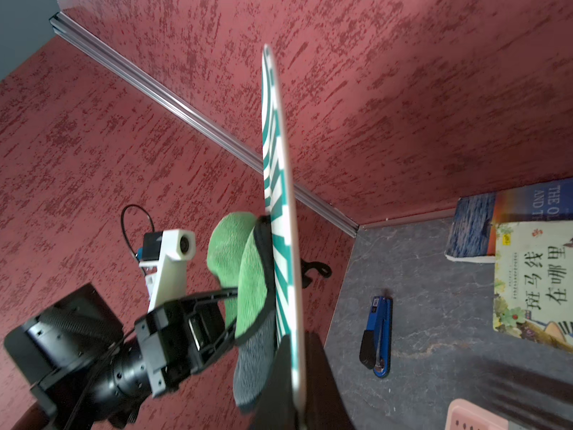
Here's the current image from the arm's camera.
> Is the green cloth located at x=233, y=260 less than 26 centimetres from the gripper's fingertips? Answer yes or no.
yes
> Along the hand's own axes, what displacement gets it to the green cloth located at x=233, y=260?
left by 6.5 centimetres, down by 6.1 centimetres, forward by 13.1 centimetres
